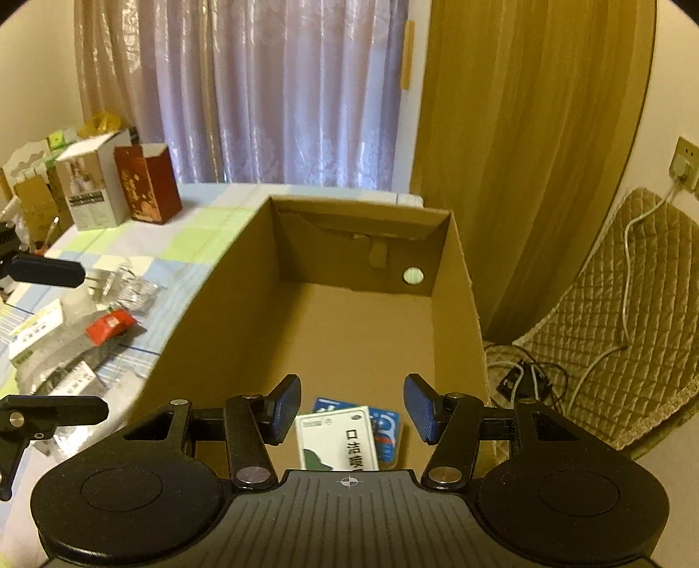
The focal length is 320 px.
Input: Give me the depth of the white carton near (94, 184).
Output: 0.463 metres
Input: Which sits in front relative to the camera, the small red packet near (109, 326) or the pastel checked cloth near (144, 249)?
Output: the small red packet
Input: Is the dark red carton near (147, 184) less than 0.7 metres out from the lens?
Output: yep
Input: Tell me the distance from the viewpoint to the blue blister-style packet near (387, 431).
Output: 0.253 metres
Input: What's the depth to pixel (555, 158)?
Output: 0.523 metres
Input: How far off is the pastel checked cloth near (144, 249) from pixel (555, 158)?
Output: 0.802 metres
Input: Tell me the distance from the viewpoint to the white-and-green rectangular medicine carton near (337, 439).
Output: 0.220 metres
